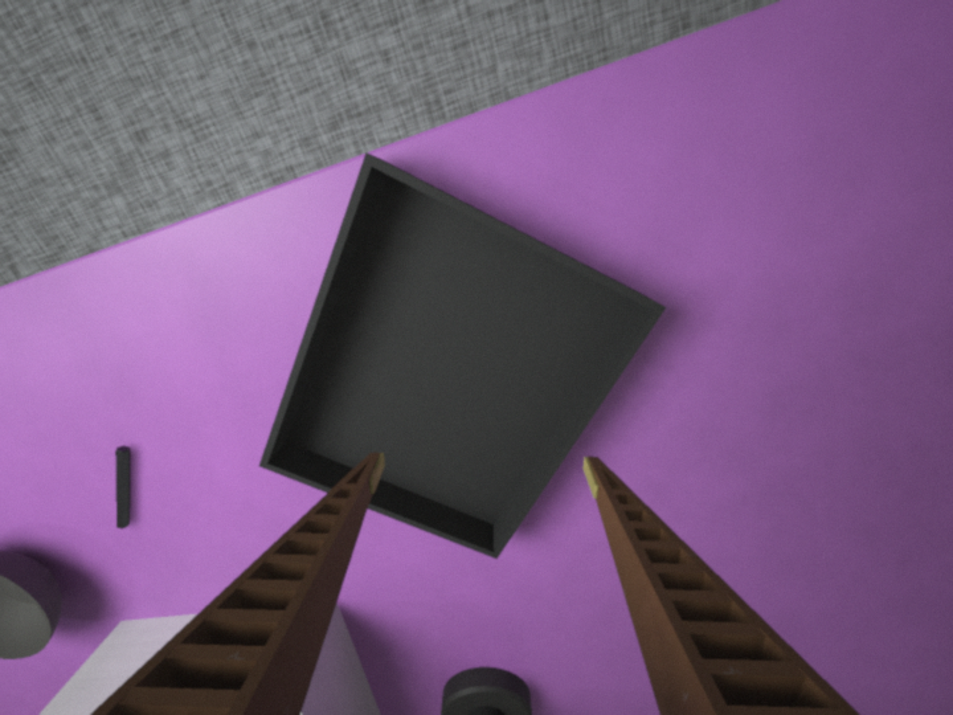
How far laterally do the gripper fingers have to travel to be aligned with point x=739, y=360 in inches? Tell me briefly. Taken left-right from the claw, point x=739, y=360 is located 6.8in right.
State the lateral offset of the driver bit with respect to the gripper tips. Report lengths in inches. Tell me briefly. To be in line with the driver bit, the fingertips should slide 11.3in left.
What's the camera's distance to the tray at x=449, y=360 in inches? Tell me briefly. Measured from the camera, the tray at x=449, y=360 is 10.9in away.
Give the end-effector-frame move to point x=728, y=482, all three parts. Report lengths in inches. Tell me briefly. The hand-frame displacement from the fingertips to point x=728, y=482 is 7.4in right, 4.9in down and 5.9in forward.
